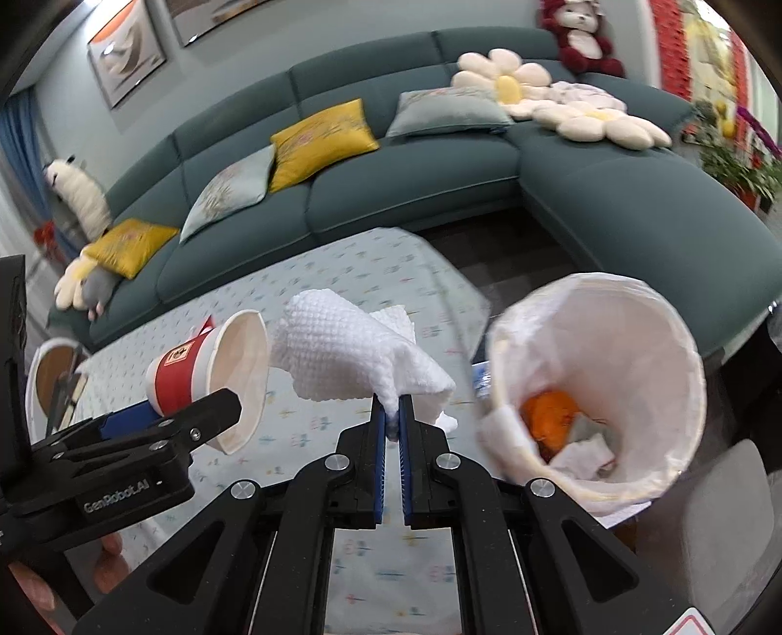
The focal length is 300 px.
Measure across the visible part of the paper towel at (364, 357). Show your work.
Physical size ≈ 8.3 cm
Opposite edges: (280, 318), (449, 398)
Size in pixels = √((449 - 280)² + (398 - 318)²) = 187 px
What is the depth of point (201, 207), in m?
0.942
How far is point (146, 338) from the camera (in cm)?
54.1
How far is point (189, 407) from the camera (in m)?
0.108
